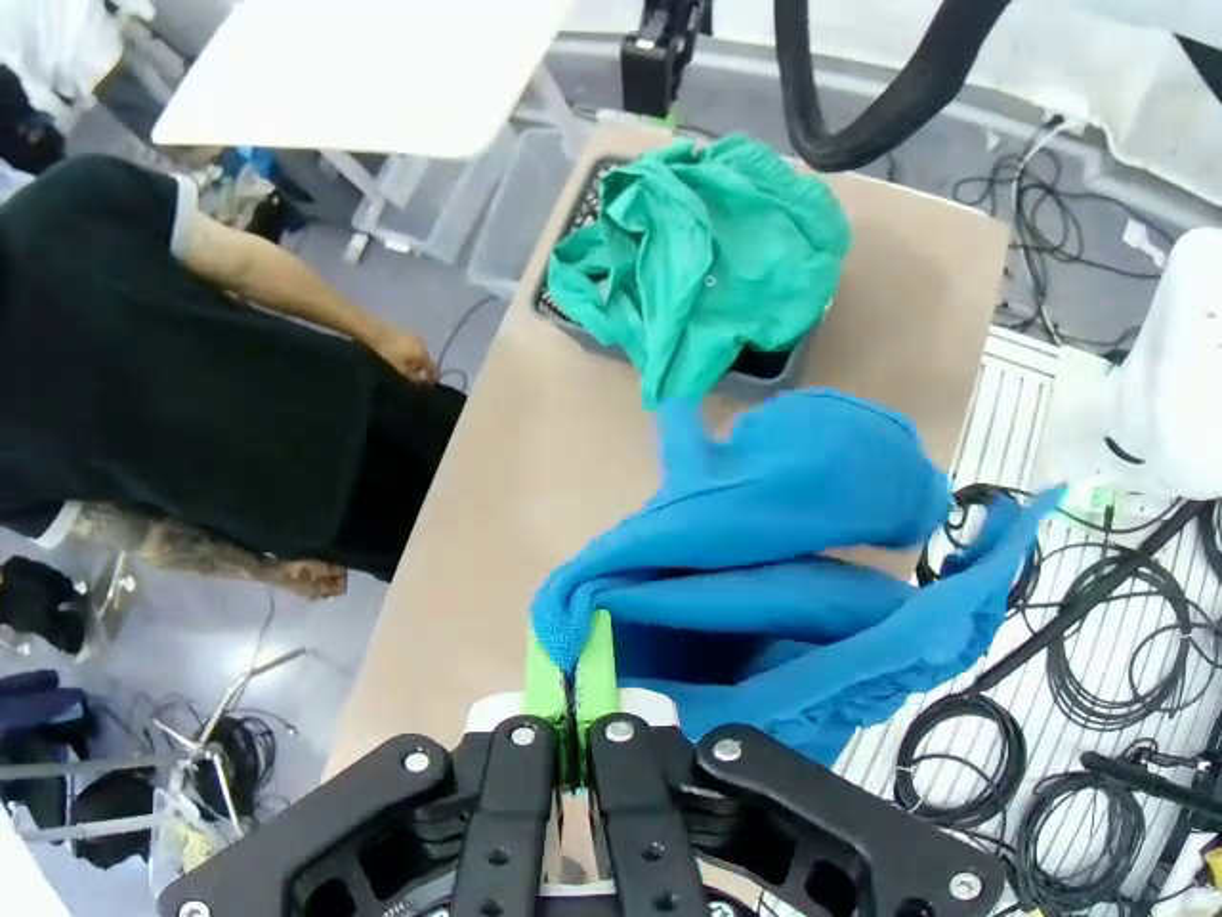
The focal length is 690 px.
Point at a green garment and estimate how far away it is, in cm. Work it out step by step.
Location: (711, 256)
Edges: (623, 166), (783, 348)
Size in pixels = √((783 - 623)² + (348 - 166)²) = 242 px
Physical size ≈ 22.6 cm
Depth = focal length × physical size / size in pixels = 690 × 22.6 / 242 = 64.4 cm
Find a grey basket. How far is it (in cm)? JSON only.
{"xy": [757, 373], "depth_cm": 67.4}
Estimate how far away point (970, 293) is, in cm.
72.8
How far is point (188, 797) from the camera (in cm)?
192.6
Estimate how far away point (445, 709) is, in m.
0.829
